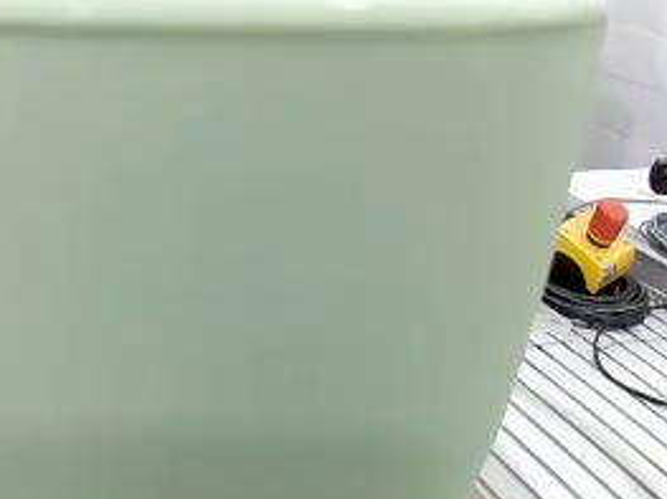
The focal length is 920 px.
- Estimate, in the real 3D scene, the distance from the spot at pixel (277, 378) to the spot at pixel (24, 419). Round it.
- 0.02 m
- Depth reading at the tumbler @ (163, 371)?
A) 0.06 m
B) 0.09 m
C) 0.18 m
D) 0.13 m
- A
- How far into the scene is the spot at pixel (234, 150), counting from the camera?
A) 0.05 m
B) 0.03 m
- A
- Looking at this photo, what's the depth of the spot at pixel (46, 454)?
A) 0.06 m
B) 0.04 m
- A
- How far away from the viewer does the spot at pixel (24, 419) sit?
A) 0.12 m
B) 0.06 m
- B
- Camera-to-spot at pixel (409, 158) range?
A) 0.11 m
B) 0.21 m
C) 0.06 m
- C
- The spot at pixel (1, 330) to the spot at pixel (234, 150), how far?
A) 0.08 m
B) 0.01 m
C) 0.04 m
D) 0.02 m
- D
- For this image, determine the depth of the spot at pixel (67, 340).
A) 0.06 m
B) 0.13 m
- A
